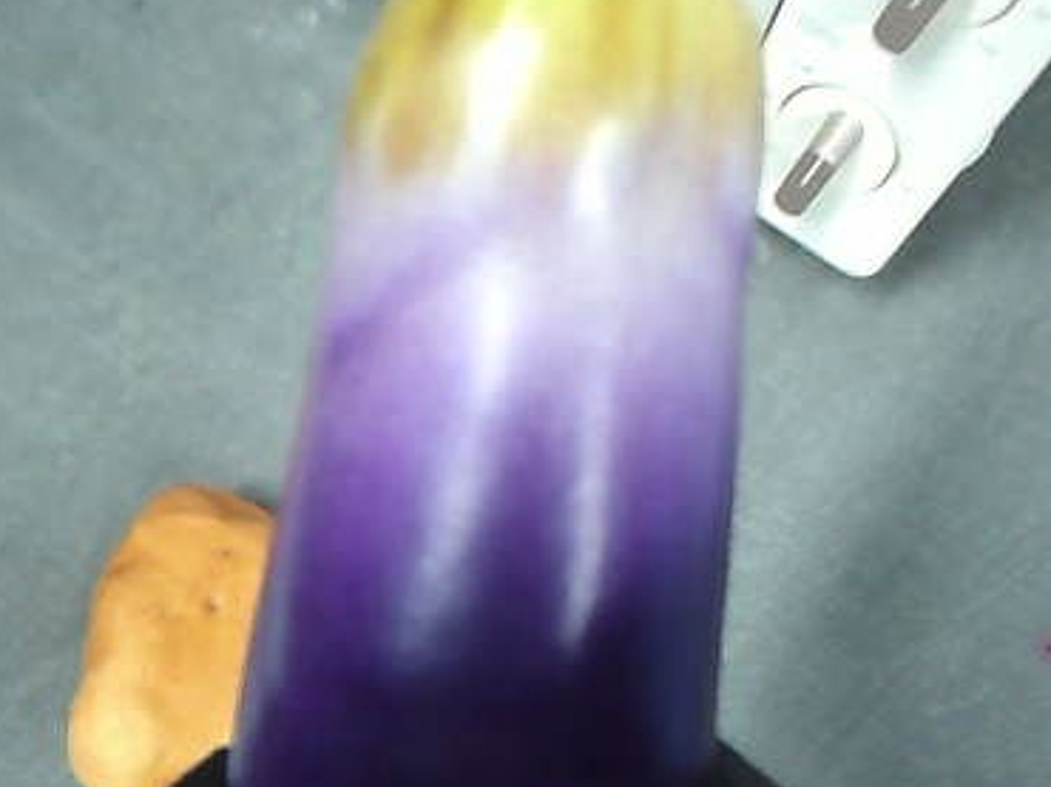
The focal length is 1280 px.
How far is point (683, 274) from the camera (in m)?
0.104
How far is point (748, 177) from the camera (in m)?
0.109
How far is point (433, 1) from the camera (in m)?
0.111
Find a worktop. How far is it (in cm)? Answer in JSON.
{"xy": [1006, 657], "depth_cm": 40.4}
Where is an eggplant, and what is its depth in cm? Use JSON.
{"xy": [509, 600], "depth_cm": 10.0}
